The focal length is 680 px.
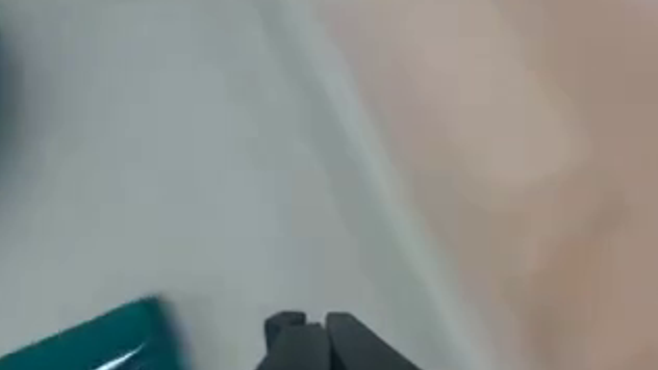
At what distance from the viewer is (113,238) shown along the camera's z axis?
0.253 meters

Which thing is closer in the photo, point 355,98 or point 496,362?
point 496,362

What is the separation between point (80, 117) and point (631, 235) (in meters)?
0.217

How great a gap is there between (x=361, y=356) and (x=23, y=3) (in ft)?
1.006

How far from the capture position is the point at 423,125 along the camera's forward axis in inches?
10.00

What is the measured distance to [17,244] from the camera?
259mm

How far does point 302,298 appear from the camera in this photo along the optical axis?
0.228 metres

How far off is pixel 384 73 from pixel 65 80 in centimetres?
14.2

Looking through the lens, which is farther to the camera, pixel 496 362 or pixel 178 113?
pixel 178 113

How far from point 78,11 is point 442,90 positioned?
6.97 inches

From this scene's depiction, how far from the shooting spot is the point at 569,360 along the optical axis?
0.205 metres

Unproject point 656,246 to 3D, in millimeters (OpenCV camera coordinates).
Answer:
(100, 20, 217)

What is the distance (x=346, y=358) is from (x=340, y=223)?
0.152 m

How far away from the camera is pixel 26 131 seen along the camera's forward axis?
0.287 meters

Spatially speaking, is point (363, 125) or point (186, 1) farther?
point (186, 1)

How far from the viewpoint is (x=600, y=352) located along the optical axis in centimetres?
20.4

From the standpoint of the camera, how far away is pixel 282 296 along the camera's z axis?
0.229m

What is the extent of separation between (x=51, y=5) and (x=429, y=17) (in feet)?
0.594

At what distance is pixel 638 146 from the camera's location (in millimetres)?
235

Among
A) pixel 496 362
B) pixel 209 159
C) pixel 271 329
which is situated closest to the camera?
pixel 496 362

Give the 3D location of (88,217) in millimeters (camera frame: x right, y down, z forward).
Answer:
(-96, 13, 259)

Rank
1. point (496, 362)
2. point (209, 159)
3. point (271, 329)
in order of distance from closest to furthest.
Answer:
point (496, 362) → point (271, 329) → point (209, 159)

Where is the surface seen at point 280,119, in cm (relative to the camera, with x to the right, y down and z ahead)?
(-2.0, -2.5, 26.5)
